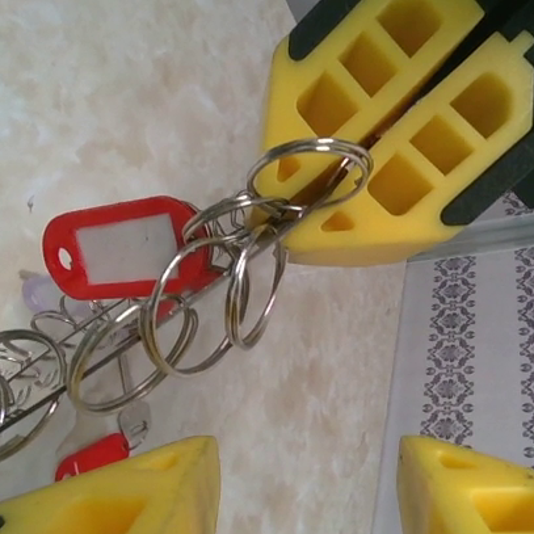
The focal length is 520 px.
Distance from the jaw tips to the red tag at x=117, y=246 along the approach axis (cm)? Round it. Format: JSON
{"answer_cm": 4}
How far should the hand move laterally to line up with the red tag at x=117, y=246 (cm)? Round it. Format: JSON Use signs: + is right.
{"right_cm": -4}
